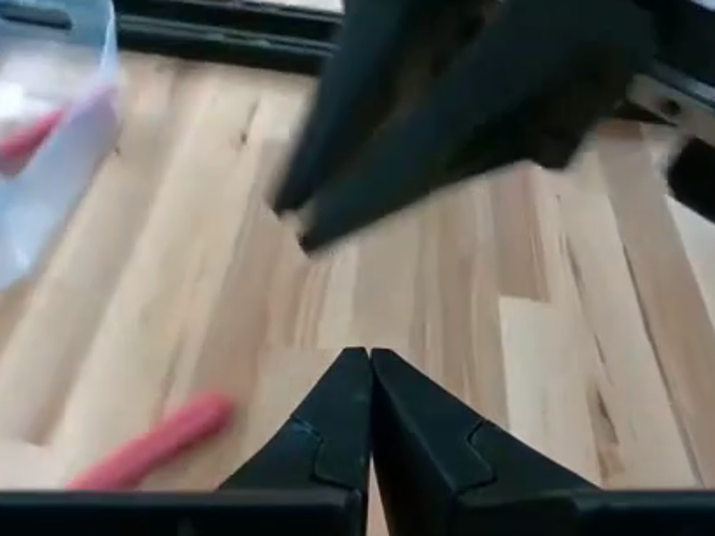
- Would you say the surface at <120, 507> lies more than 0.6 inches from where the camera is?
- Yes
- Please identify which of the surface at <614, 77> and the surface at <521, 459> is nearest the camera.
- The surface at <521, 459>
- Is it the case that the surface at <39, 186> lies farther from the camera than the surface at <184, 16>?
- No
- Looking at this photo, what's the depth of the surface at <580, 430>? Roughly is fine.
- 12 inches
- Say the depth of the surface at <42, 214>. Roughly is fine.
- 12 inches
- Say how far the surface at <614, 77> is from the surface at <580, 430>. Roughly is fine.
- 9 inches
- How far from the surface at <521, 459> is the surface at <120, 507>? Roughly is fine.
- 2 inches
